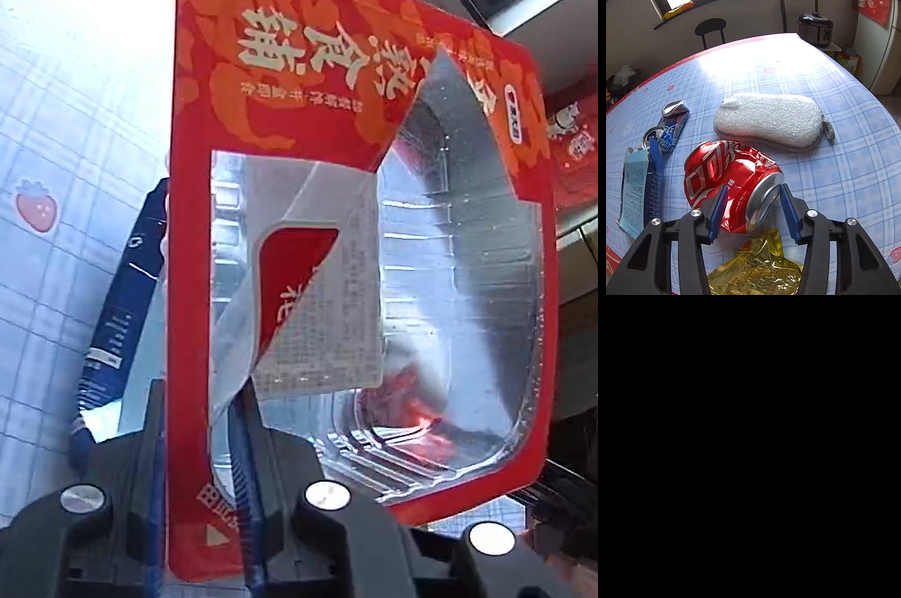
Pixel x=369, y=30 and pixel x=110, y=457 differ in depth, and the closer of them is pixel x=110, y=457.
Pixel x=327, y=164 and pixel x=389, y=431 differ in depth, and the closer of them is pixel x=327, y=164.
Pixel x=452, y=101 and pixel x=207, y=345 differ in depth, and the closer of them is pixel x=207, y=345.
In camera coordinates, pixel x=108, y=241 has a depth of 11.0 inches.
The straight-line distance between pixel x=369, y=30 and pixel x=108, y=241 is 7.9 inches.
The Euclidean distance from pixel x=452, y=101 to pixel x=389, y=431 measures 3.7 inches.
